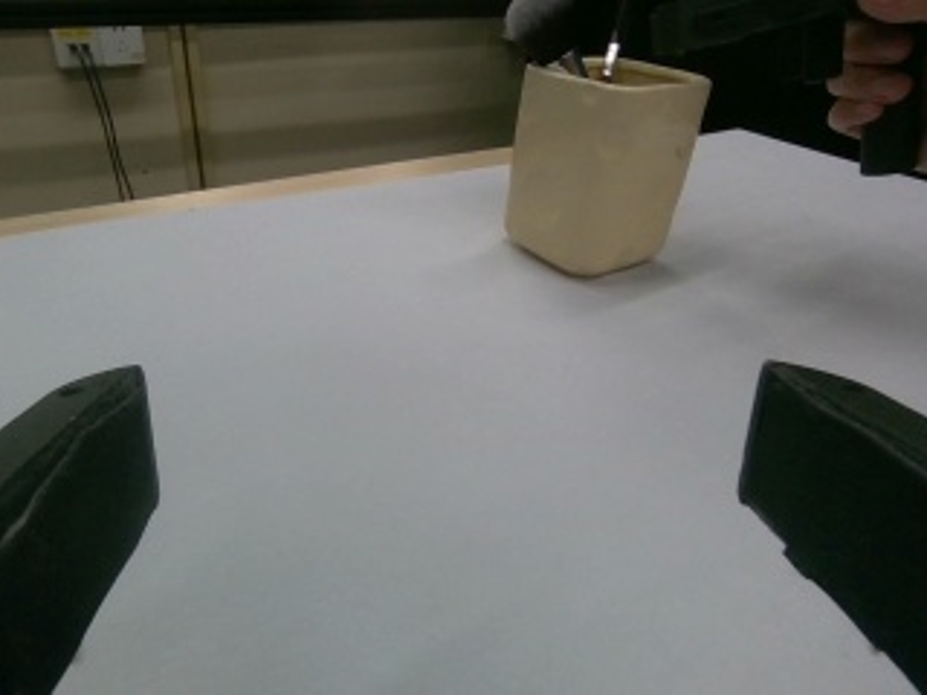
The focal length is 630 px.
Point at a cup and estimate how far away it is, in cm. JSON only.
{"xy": [603, 140], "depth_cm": 31.9}
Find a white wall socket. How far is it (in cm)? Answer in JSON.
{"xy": [114, 44], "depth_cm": 126.0}
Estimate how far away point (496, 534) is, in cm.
20.9
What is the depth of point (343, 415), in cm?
25.6
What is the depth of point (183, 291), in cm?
33.8
